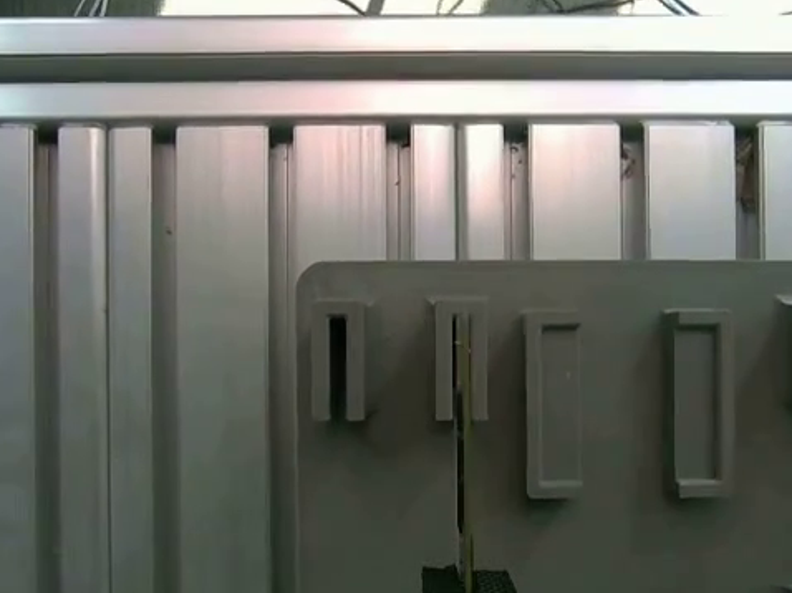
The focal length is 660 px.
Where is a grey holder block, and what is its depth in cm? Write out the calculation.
Position in the image: (550, 330)
Opposite edges: (552, 311), (555, 497)
Size in pixels = sqrt((555 - 552)**2 + (497 - 311)**2) = 186 px
Physical size ~ 5.7 cm
Distance from the camera = focal length * physical size / size in pixels = 660 * 5.7 / 186 = 20.2 cm
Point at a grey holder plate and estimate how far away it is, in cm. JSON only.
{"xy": [661, 504], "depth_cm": 21.5}
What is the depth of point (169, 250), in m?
0.224
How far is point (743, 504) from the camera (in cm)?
21.5
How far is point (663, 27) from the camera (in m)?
0.222
